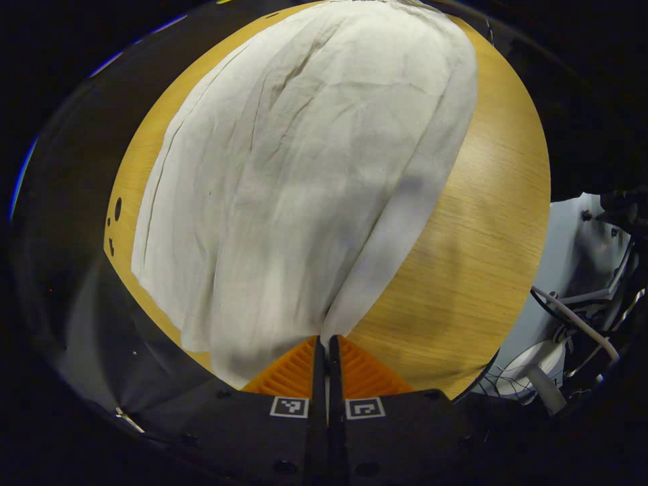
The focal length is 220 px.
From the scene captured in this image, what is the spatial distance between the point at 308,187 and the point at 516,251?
0.504ft

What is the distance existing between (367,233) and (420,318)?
7.3 cm

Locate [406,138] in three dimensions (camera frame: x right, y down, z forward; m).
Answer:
(0.055, -0.081, 0.124)

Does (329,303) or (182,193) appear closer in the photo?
(329,303)

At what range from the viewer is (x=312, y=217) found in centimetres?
14.5

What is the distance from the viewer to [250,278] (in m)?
0.156

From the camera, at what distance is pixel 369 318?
13.4 cm

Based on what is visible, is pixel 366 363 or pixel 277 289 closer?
pixel 366 363

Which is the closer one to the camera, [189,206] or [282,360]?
[282,360]

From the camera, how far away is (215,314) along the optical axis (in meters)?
0.164

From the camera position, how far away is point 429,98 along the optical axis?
116 mm

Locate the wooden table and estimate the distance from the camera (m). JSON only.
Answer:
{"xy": [480, 256], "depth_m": 0.111}

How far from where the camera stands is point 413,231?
0.407 ft

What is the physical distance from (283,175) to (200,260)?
118mm

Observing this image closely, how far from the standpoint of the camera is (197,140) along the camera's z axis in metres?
0.196

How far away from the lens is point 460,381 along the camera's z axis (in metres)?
0.111

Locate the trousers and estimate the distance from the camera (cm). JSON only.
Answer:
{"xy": [306, 175], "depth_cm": 14.7}

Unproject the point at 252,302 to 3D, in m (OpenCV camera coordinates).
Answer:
(-0.055, 0.052, 0.153)

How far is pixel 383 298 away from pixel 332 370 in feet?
0.202
